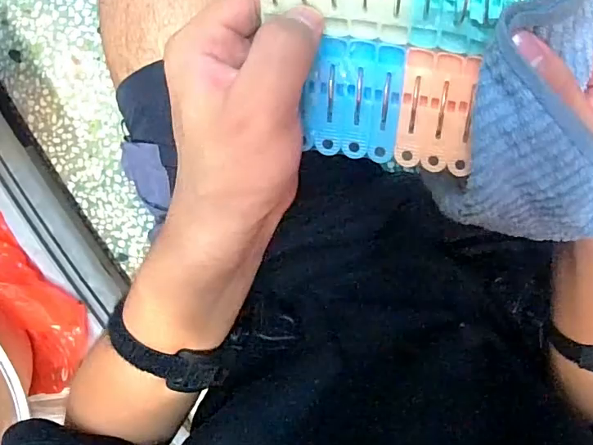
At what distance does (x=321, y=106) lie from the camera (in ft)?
0.742

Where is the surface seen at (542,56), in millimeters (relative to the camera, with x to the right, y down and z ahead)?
(98, -66, 173)

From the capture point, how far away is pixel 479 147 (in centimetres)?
19.4

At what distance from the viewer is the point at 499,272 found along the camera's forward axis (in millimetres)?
350

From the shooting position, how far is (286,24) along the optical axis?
18.4 cm

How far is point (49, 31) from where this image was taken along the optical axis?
0.689 metres

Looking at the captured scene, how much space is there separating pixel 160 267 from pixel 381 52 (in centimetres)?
14.8

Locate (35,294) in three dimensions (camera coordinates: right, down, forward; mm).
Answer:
(-385, 104, 669)

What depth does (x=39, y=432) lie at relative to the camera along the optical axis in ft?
0.915

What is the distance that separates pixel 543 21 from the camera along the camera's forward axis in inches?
6.42

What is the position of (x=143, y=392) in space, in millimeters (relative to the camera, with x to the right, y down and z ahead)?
(-95, 107, 292)

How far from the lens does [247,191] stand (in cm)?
20.6

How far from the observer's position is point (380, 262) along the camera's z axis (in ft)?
1.178
